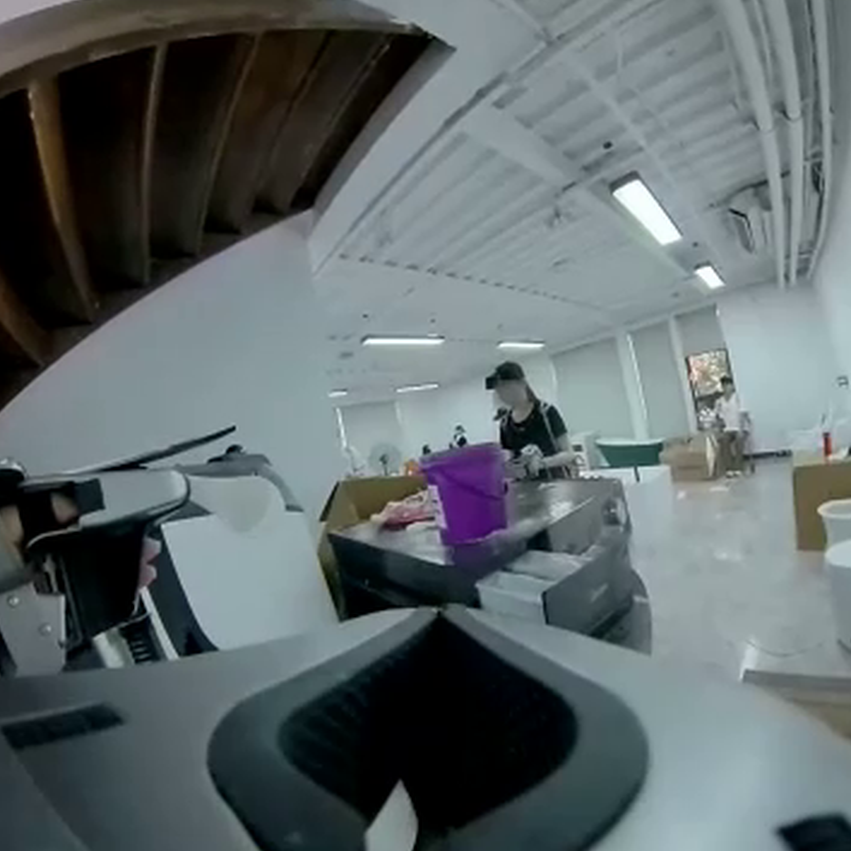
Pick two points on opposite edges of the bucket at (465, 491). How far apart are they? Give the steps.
True size ≈ 12.2 cm
Edge pixels: (438, 503), (503, 484)
Size in the image = √((503 - 438)² + (503 - 484)²) = 68 px
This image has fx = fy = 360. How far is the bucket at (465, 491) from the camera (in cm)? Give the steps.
Distance = focal length · true size / size in the image = 360 · 12.2 / 68 = 64.6 cm
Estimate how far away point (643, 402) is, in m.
4.779
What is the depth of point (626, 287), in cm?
436.1
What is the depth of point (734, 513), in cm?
303.2
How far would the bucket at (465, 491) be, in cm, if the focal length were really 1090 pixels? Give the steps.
Distance = focal length · true size / size in the image = 1090 · 12.2 / 68 = 195.6 cm
